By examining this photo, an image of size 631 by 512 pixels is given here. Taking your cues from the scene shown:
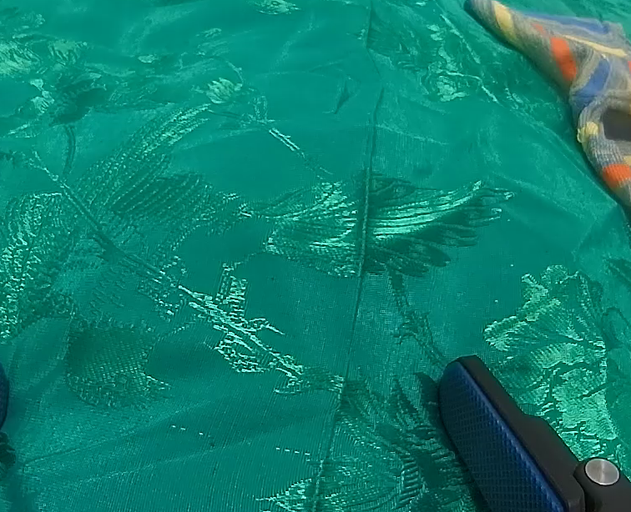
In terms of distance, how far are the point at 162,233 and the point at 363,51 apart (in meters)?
0.134

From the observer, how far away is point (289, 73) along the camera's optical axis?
0.176 metres

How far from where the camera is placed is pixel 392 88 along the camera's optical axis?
18.0 centimetres

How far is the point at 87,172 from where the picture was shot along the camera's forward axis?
0.401 feet

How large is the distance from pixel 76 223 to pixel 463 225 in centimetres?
9.5

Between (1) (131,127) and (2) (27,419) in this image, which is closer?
(2) (27,419)

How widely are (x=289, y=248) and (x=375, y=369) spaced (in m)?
0.034

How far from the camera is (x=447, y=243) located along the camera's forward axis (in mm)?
125

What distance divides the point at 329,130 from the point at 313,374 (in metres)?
0.083

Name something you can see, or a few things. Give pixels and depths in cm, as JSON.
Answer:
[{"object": "green cover", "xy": [146, 162], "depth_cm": 12.8}]

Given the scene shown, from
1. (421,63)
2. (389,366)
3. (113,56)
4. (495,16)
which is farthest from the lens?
(495,16)

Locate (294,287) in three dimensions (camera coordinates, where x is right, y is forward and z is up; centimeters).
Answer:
(-0.4, 10.6, -0.6)

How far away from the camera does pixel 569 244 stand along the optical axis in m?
0.133

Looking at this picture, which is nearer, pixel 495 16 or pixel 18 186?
pixel 18 186

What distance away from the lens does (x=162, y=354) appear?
0.091 meters

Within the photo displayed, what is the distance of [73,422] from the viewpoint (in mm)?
79

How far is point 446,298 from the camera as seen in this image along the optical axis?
0.365 feet

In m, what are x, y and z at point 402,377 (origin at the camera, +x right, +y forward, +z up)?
(0.017, 0.098, -0.023)
